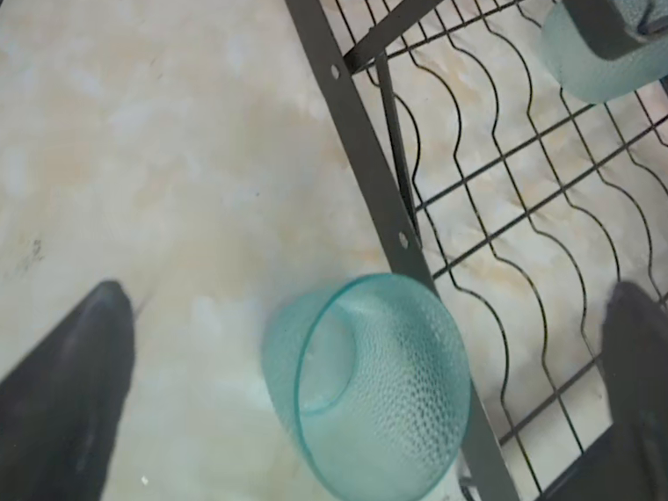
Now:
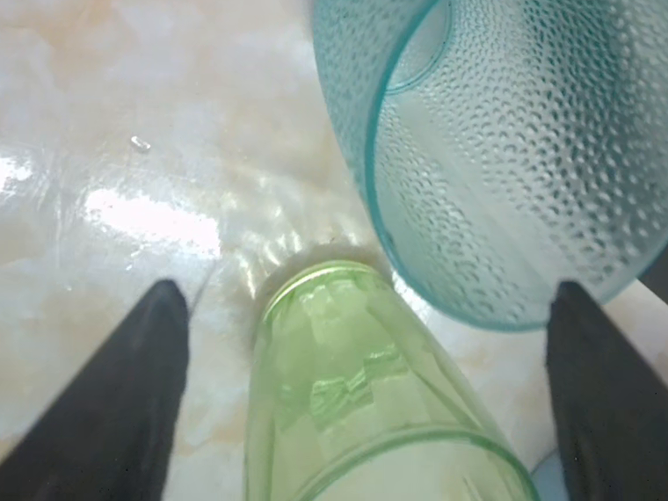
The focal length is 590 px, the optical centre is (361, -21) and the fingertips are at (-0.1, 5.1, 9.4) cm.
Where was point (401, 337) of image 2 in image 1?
out of view
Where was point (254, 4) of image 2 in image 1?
[223, 355]
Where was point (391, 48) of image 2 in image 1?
[294, 375]
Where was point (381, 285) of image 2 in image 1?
out of view
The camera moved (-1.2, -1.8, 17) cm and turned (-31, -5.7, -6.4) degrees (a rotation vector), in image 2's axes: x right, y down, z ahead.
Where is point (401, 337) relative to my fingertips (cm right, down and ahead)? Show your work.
In image 1: out of view, so can't triangulate
Depth ≈ 19.7 cm
Right of the camera ≈ 1.3 cm
Down from the camera ≈ 11.2 cm
Offset = (right, down, depth) - fingertips = (1.3, 11.2, 19.7) - (-0.1, 5.1, 9.4) = (1.4, 6.1, 10.3) cm
Between the fingers? no
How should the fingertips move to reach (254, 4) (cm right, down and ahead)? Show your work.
In image 1: (223, 355)
Lens distortion: small
With the camera's turn undone = (223, 355) rotated by (31, 5.7, 6.4) degrees = (283, -19)
Parallax in x = 283 - 254 = 29 px
Pixels from centre = 283 - 361 = -78 px
Depth = (focal length * move right - pixels from centre * move ahead) / parallax = (590 * (-1.2) - (-78) * 17) / 29 = (-708 - (-1326)) / 29 = 618 / 29 = 21.3 cm
Right of the camera = (x - centre x) * depth / focal length = (254 - 361) * 21.3 / 590 = -3.9 cm
Down from the camera = (y - centre y) * depth / focal length = (4 - (-21)) * 21.3 / 590 = 0.9 cm
Offset = (right, down, depth) - fingertips = (-3.9, 0.9, 21.3) - (-0.1, 5.1, 9.4) = (-3.8, -4.2, 11.9) cm
Between the fingers? no
